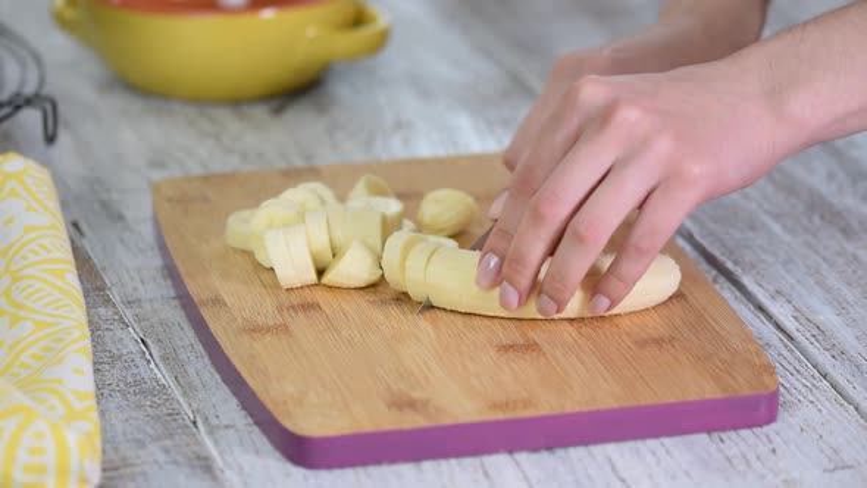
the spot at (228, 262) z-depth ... 34 inches
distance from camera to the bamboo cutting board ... 30 inches
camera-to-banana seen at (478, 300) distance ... 31 inches
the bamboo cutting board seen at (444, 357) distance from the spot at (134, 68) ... 16 inches
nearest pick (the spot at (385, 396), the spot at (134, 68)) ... the spot at (385, 396)
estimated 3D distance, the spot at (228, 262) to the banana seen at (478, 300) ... 5 inches
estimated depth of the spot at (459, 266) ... 32 inches
